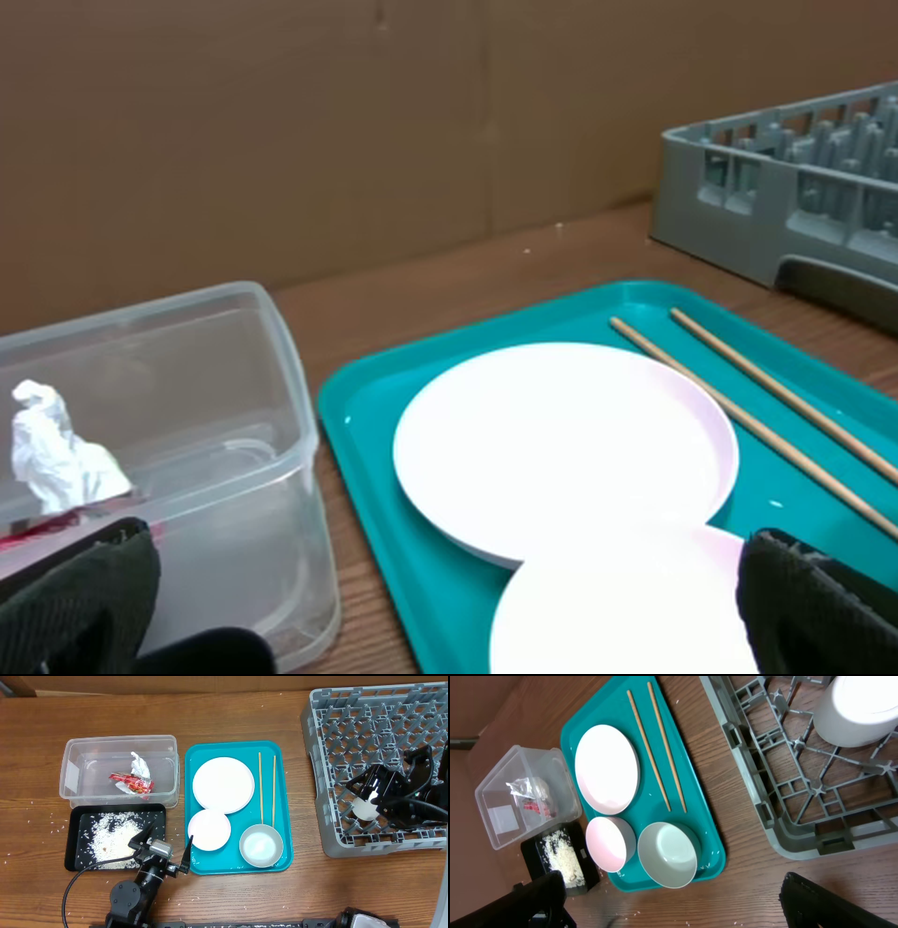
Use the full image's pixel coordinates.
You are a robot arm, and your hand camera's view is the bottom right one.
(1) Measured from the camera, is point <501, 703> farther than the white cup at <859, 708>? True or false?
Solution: True.
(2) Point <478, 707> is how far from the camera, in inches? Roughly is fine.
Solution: Around 27in.
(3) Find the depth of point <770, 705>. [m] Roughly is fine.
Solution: Around 0.30m.
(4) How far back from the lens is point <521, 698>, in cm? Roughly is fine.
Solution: Around 63cm.
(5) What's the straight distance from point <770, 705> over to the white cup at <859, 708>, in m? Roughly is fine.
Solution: Around 0.14m.
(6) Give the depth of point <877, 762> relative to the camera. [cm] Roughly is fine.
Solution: Around 25cm.
